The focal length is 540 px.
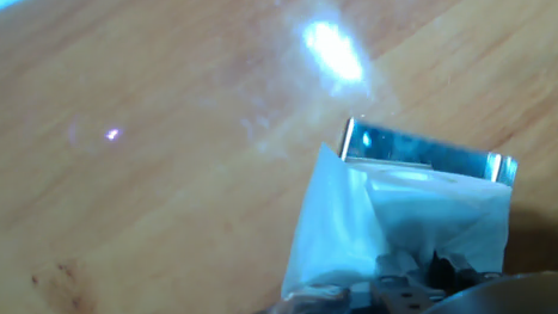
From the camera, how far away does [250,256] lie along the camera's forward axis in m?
0.340

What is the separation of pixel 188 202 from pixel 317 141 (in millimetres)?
89

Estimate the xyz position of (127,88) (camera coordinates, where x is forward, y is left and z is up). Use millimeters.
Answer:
(345, 94, 42)

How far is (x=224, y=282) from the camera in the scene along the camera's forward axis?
1.126 ft

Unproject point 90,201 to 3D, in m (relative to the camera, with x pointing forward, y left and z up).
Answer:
(0.352, 0.117, -0.027)

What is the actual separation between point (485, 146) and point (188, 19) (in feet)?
0.647

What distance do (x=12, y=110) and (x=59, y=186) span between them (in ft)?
0.183

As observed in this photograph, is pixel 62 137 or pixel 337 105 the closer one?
pixel 337 105

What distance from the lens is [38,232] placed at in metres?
0.357

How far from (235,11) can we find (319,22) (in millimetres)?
52

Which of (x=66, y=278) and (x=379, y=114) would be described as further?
(x=66, y=278)

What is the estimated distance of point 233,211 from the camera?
0.340 meters

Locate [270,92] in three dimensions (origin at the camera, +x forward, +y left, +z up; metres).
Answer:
(0.333, 0.005, 0.040)

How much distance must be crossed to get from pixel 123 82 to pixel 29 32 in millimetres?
67

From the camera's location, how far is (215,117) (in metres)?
0.338

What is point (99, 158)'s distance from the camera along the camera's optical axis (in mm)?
350

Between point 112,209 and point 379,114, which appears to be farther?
point 112,209

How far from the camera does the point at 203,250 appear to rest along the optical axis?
34.4 centimetres

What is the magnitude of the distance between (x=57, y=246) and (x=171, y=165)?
0.089 meters

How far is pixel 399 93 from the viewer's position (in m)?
0.322

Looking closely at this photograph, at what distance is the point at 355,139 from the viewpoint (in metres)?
0.321
